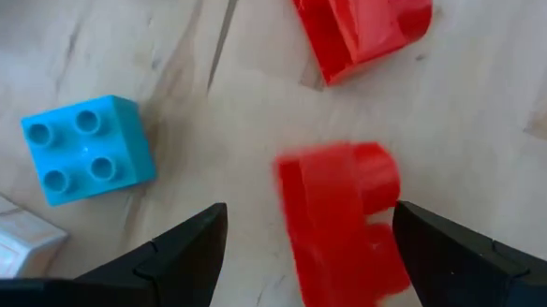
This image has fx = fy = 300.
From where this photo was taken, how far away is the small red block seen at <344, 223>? 0.09 metres
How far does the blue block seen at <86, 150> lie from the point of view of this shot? 0.10 metres
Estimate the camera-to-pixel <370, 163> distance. 0.10 metres
